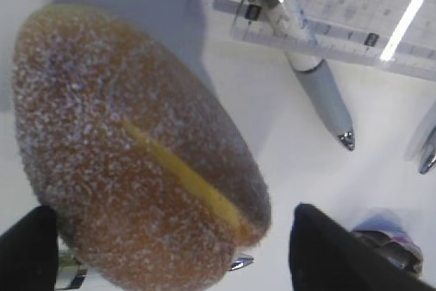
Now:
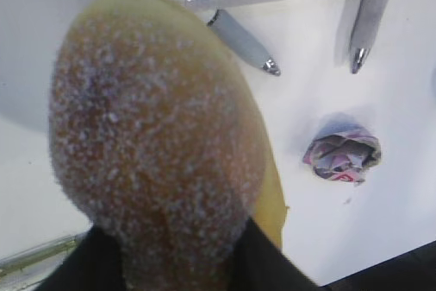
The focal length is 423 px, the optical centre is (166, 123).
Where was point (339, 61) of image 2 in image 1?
[410, 156]
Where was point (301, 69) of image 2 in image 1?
[372, 151]
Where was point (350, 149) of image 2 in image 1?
[391, 253]
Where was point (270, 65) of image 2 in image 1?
[347, 135]
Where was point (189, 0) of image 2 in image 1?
[301, 39]
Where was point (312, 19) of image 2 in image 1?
[405, 103]
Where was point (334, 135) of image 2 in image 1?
[379, 232]
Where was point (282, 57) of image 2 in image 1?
[361, 132]
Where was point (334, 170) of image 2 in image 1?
hidden
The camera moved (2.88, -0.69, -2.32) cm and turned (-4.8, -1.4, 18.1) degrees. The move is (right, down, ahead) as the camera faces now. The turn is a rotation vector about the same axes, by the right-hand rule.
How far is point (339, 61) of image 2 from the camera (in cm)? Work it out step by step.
In image 1: (410, 156)
Lens distortion: small
Corrected for the turn = (410, 156) rotated by (4.8, 1.4, -18.1) degrees = (418, 41)
Shift in x = 418 - 339 = 79 px
Pixels from centre = 418 - 166 = 252 px
Depth = (focal length · move right - pixels from centre · move ahead) / shift = (423 · 2.88 - 252 · (-2.32)) / 79 = (1218.24 - (-584.64)) / 79 = 1802.88 / 79 = 22.8 cm
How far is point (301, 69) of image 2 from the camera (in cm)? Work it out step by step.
In image 1: (372, 151)
Lens distortion: small
Corrected for the turn = (372, 151) rotated by (4.8, 1.4, -18.1) degrees = (379, 48)
Shift in x = 379 - 301 = 78 px
Pixels from centre = 379 - 166 = 213 px
Depth = (focal length · move right - pixels from centre · move ahead) / shift = (423 · 2.88 - 213 · (-2.32)) / 78 = (1218.24 - (-494.16)) / 78 = 1712.4 / 78 = 22.0 cm
